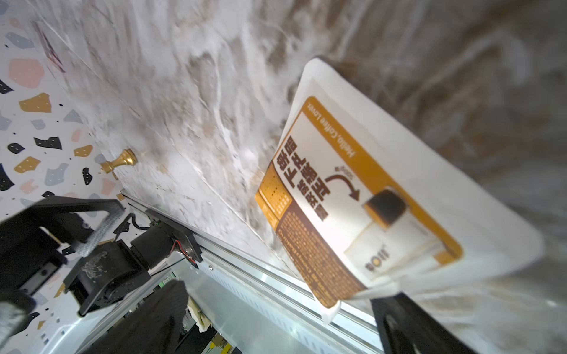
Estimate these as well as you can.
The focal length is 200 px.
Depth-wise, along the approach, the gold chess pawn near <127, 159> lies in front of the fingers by 242 mm.
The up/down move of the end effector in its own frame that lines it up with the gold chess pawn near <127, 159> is 36 mm down.
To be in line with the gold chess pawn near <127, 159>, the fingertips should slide 257 mm left.
